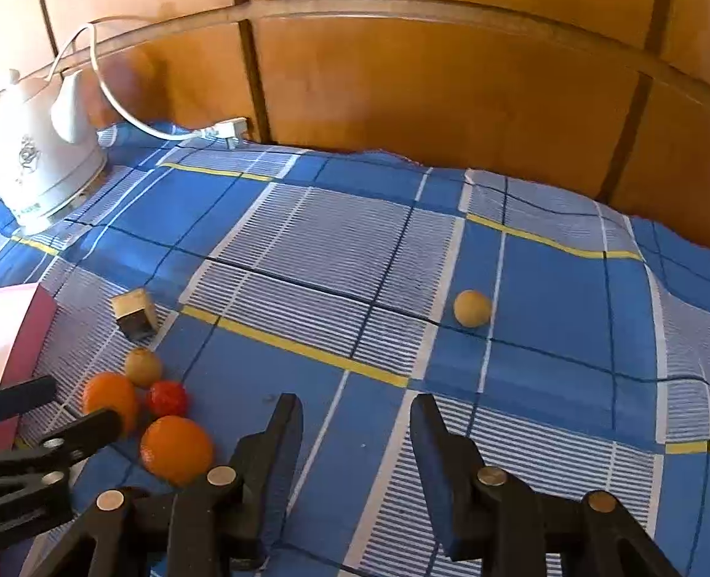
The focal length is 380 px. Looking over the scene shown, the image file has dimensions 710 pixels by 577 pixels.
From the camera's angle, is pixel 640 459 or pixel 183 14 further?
pixel 183 14

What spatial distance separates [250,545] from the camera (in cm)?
6.3

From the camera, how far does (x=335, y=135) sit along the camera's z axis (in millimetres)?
390

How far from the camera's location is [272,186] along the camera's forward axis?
1.114 feet

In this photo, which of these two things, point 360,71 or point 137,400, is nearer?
point 137,400

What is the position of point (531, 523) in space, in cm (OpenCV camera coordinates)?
(3.5, 4.7, 5.9)

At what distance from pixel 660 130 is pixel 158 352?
46.6 centimetres

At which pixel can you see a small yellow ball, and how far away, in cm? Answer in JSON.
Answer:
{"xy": [472, 309], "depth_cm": 22.8}

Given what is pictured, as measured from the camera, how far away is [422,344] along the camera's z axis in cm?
23.0

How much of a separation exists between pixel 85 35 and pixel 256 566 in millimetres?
629

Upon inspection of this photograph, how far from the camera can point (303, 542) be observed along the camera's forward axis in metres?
0.157

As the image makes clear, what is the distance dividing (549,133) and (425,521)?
33.8cm

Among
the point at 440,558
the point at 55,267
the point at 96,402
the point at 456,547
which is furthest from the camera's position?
the point at 55,267

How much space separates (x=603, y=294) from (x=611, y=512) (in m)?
0.237

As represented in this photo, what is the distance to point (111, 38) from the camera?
0.346m

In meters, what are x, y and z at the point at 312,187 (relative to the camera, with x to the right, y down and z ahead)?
(-0.038, -0.092, 0.335)

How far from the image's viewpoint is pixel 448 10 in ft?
0.835

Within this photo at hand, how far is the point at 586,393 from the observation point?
7.86 inches
